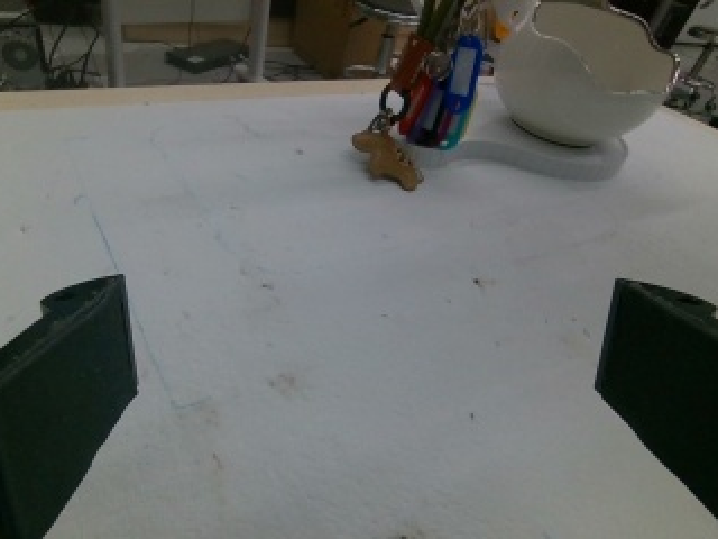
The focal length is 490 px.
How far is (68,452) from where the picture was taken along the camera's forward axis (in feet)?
0.224

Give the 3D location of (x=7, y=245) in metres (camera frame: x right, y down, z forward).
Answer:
(-0.162, -0.011, 0.210)

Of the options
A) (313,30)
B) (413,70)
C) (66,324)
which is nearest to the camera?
(66,324)

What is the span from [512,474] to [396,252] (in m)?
0.129

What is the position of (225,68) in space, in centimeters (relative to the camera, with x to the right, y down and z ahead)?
(-59.8, -89.6, 212.4)

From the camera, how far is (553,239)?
0.323 meters

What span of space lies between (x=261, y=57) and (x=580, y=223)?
191.6 centimetres

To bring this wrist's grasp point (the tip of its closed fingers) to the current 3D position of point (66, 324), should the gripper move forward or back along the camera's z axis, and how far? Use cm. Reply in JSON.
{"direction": "back", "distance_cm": 4.6}

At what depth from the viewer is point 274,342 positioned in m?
0.205

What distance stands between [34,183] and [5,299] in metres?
0.090

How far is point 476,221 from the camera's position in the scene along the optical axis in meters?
0.321

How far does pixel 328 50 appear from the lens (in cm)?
231.8

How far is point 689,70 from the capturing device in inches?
120.31

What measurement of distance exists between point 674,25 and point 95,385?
3.779 meters

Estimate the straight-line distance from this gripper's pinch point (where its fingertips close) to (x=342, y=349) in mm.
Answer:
101

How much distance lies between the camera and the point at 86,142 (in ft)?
0.954

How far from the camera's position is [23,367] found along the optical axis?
0.190 feet

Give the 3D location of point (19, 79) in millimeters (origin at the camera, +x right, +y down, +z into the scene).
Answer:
(-973, -544, 1305)

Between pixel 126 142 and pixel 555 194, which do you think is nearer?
pixel 126 142

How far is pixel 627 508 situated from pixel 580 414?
39 millimetres

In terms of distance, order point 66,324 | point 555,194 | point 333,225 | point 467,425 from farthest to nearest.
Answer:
point 555,194 > point 333,225 > point 467,425 > point 66,324

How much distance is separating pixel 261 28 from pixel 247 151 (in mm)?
1841

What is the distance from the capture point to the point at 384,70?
6.728ft

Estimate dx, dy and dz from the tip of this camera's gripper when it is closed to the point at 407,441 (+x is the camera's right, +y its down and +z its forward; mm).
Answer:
(18, 57, 70)

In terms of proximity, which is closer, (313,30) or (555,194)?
(555,194)

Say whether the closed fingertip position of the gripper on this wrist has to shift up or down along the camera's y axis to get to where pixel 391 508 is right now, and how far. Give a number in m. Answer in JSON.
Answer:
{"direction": "down", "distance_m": 0.072}
